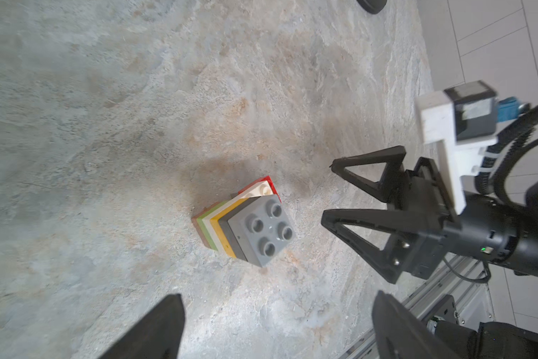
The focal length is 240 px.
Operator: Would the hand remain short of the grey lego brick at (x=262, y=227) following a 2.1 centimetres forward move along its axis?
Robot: yes
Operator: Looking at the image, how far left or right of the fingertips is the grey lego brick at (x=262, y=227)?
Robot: Probably 1.0 centimetres left.
